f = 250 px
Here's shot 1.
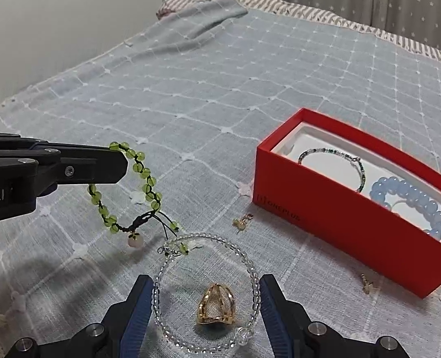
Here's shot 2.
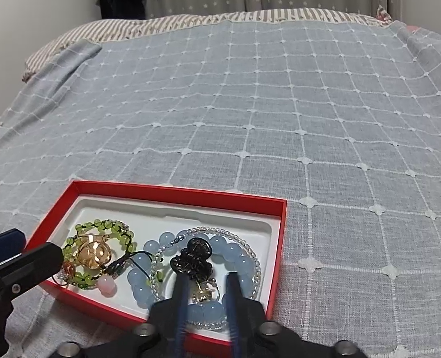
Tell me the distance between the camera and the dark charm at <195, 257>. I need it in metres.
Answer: 0.143
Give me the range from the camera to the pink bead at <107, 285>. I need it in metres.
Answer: 0.138
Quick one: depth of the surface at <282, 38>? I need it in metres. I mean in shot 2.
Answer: 0.617
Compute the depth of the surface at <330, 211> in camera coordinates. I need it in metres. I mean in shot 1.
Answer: 0.171
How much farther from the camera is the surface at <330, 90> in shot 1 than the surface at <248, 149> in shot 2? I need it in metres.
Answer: 0.156
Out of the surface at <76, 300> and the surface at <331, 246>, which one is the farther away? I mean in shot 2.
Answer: surface at <331, 246>
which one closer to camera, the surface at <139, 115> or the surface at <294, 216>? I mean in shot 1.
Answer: surface at <294, 216>
